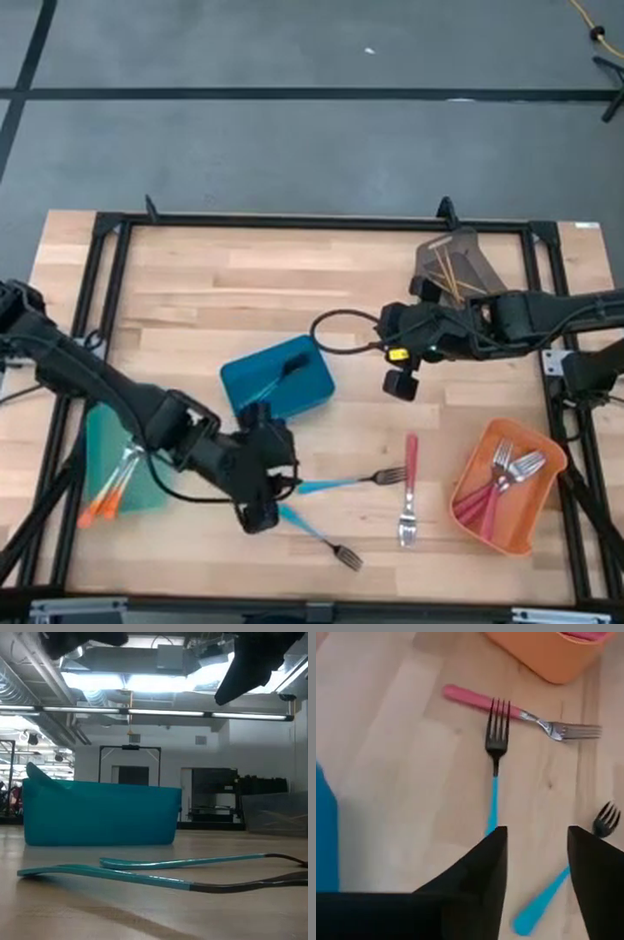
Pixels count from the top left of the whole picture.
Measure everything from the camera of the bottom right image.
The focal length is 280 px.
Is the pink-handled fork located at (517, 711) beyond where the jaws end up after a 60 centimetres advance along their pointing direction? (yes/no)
no
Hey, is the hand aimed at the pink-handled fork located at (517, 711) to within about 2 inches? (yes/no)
yes
